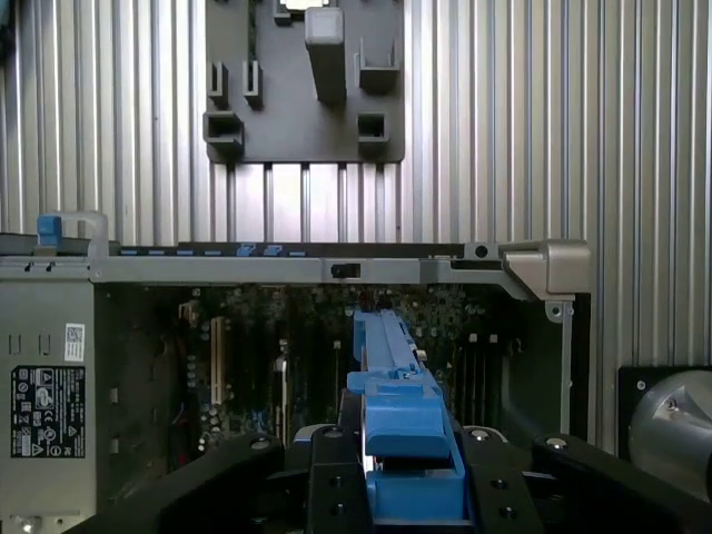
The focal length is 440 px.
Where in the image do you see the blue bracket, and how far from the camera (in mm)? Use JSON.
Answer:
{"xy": [405, 434], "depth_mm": 106}

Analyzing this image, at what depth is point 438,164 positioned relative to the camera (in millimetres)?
471

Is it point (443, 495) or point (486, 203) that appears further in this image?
point (486, 203)

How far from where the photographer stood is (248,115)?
0.46 meters

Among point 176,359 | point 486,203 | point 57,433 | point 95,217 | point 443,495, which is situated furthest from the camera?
point 486,203

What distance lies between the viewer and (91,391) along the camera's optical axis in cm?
30.1

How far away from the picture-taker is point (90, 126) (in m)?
0.46

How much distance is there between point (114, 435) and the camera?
0.33 m

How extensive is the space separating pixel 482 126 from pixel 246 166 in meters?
0.26

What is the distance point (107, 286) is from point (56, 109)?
27.4cm

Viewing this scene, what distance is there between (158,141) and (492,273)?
1.208 feet

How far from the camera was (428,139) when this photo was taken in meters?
0.47

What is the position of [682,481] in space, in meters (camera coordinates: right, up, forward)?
(0.324, -0.206, 0.432)

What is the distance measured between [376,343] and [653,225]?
0.43 metres

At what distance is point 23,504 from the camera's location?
0.30m

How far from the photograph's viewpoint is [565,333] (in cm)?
30.8

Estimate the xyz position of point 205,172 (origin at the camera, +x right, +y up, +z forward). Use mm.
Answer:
(-159, 106, 467)

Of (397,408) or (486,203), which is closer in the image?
(397,408)

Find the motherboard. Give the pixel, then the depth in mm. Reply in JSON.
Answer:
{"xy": [278, 367], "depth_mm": 385}
